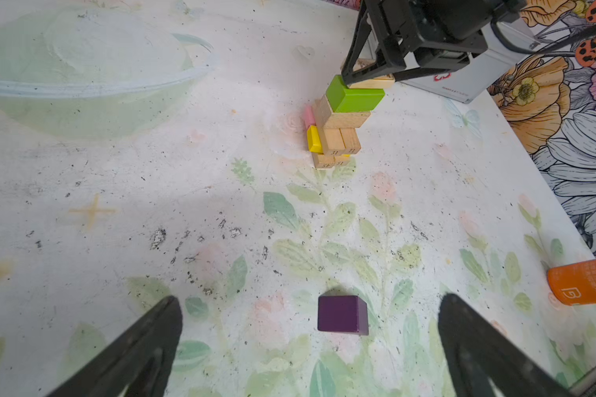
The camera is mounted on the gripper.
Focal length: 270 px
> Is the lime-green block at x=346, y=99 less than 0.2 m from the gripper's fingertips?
No.
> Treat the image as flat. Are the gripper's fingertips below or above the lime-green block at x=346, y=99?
Below.
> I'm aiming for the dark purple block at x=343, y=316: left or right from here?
Right.
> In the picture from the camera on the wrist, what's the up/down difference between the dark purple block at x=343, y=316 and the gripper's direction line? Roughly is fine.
0.15 m down.
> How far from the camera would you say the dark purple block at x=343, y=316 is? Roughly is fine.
~0.26 m.
